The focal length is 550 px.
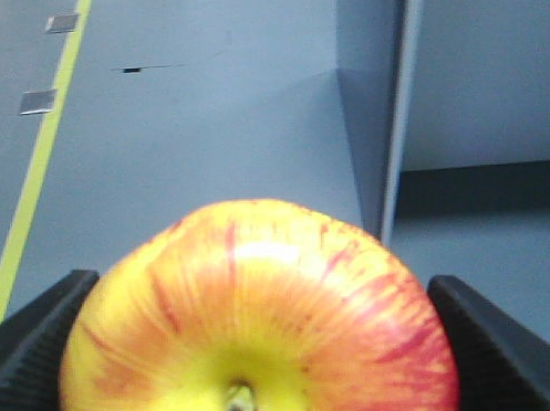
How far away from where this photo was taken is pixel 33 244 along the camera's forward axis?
1548 millimetres

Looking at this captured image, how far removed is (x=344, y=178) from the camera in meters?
1.576

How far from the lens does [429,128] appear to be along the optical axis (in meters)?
1.416

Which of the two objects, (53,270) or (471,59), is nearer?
(471,59)

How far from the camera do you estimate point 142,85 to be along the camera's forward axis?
1.885 m

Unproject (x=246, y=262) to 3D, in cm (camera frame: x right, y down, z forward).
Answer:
(-0.5, 1.0, 9.8)

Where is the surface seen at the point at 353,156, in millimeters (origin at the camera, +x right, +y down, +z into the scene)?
(223, -141, 1555)

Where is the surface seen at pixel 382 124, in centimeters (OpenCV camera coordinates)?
(20.3, -15.5, 103.3)

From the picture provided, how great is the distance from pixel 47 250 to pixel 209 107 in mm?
666

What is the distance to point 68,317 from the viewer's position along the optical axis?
0.362ft

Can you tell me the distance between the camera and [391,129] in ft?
3.199

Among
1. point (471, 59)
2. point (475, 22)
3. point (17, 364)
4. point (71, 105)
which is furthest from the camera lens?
point (71, 105)

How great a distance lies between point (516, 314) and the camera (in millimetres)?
1275

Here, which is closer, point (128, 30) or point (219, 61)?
point (219, 61)

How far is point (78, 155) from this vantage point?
5.658 ft

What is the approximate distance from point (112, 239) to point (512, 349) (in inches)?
59.82

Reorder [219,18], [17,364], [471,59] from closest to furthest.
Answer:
[17,364] < [471,59] < [219,18]

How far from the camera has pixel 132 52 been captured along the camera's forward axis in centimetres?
199.3

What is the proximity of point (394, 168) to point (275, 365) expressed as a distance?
98.9 centimetres

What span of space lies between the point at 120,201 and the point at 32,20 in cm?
106.5

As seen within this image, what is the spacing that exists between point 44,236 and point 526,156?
1.369 meters

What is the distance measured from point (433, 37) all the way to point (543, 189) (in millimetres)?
642

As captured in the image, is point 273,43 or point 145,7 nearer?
point 273,43
